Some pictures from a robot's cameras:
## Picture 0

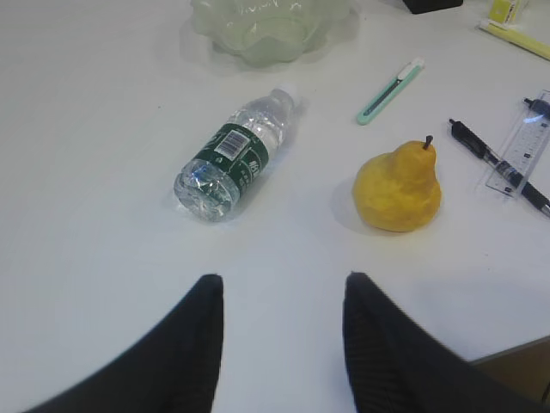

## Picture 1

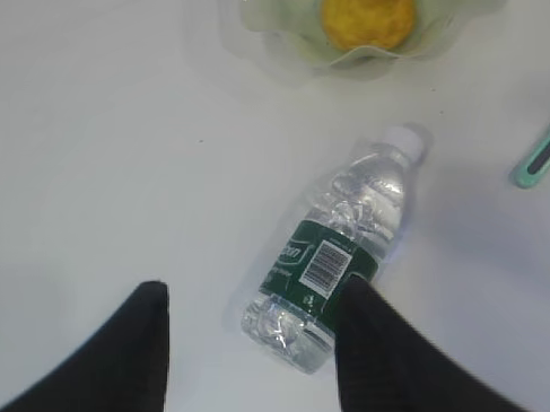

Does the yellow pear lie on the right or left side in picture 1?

right

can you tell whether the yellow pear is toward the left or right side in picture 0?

right

